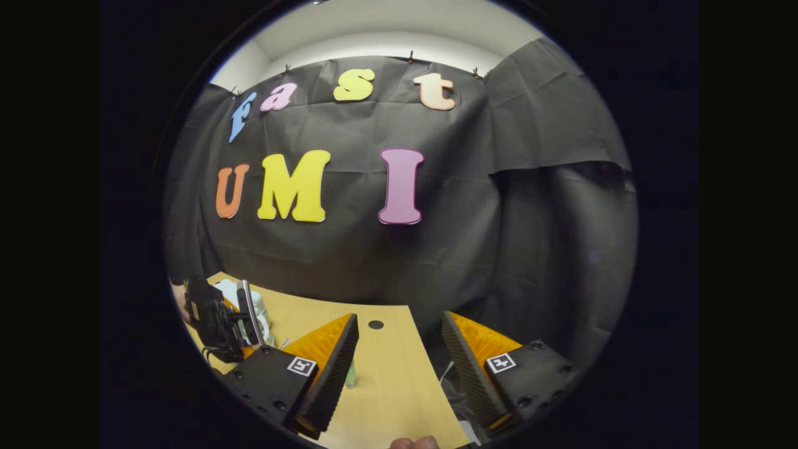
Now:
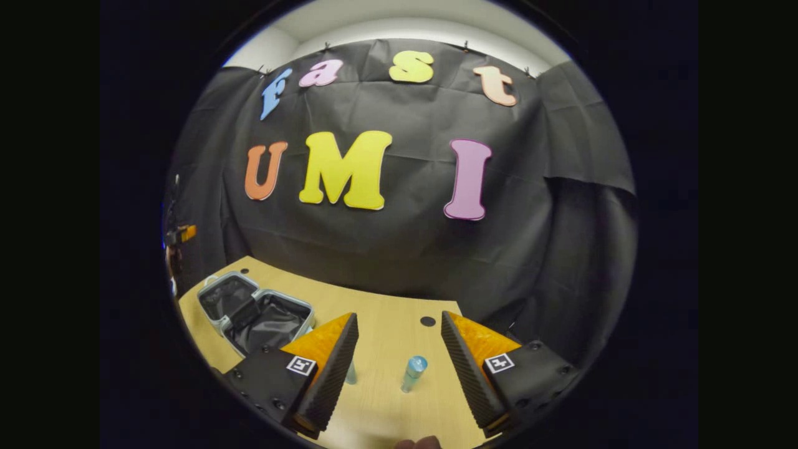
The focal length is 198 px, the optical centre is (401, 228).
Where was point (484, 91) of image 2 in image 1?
[421, 99]
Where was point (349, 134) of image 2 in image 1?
[296, 155]
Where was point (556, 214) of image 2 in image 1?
[505, 209]
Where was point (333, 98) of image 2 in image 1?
[285, 122]
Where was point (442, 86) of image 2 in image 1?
[380, 101]
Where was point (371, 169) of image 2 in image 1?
[313, 185]
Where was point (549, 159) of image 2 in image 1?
[493, 156]
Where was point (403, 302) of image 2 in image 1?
[354, 308]
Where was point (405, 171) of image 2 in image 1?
[342, 184]
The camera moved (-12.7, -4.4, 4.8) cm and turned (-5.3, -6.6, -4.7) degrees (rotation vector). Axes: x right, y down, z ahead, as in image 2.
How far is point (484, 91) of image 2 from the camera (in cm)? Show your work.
Same point in image 1: (421, 99)
Lens distortion: too large to triangulate
Depth by eye ~ 58.7 cm
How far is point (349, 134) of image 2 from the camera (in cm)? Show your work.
Same point in image 1: (296, 155)
Lens distortion: too large to triangulate
Depth by eye ~ 63.4 cm
